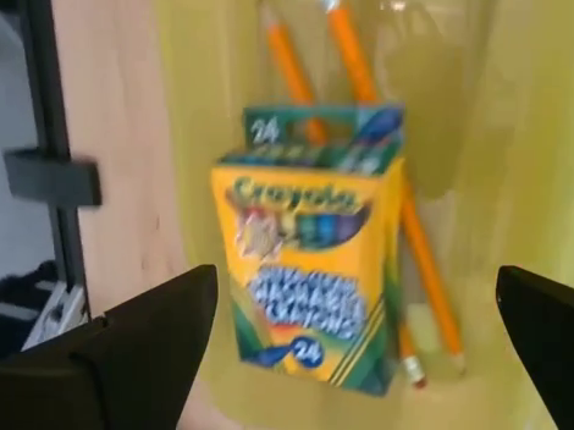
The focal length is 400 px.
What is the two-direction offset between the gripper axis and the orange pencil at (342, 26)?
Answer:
0.004 m left, then 0.070 m up
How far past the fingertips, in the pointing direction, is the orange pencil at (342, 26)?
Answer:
About 0.068 m
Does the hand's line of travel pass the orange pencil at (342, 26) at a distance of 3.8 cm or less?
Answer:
No
